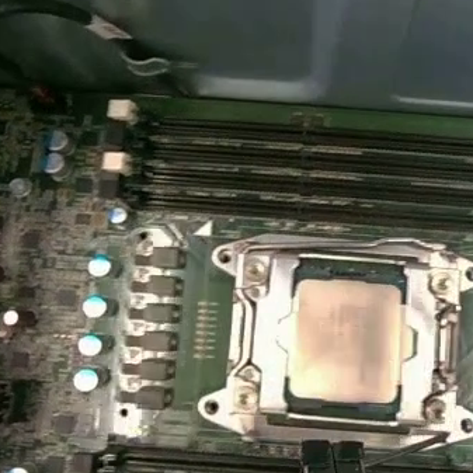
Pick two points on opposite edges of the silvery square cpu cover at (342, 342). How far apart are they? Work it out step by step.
Actual span ≈ 8.3 cm
Edges: (230, 339), (457, 346)
Span in the image = √((457 − 230)² + (346 − 339)²) = 227 px
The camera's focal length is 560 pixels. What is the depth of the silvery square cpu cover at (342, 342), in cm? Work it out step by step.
Distance = focal length × actual span / span in the image = 560 × 8.3 / 227 = 20.5 cm
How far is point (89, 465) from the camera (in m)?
0.183
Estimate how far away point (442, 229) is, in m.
0.213
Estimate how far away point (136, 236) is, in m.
0.213
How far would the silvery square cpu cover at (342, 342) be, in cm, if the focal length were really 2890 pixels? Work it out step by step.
Distance = focal length × actual span / span in the image = 2890 × 8.3 / 227 = 105.7 cm
